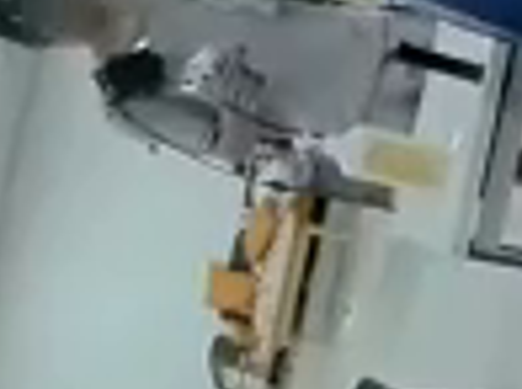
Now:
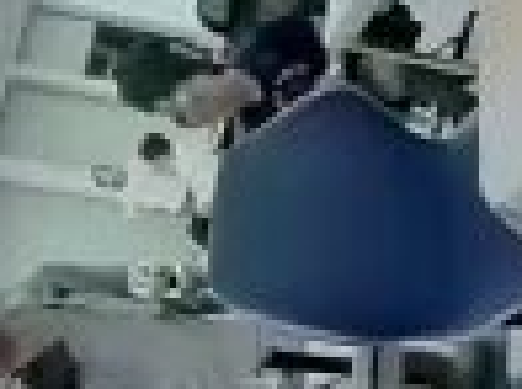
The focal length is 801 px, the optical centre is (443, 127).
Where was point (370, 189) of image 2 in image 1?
out of view
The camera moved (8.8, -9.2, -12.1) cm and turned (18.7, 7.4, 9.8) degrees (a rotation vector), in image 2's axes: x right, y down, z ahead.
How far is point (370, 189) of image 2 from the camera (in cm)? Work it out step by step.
Same point in image 1: out of view, so can't triangulate
Estimated depth ≈ 130.2 cm
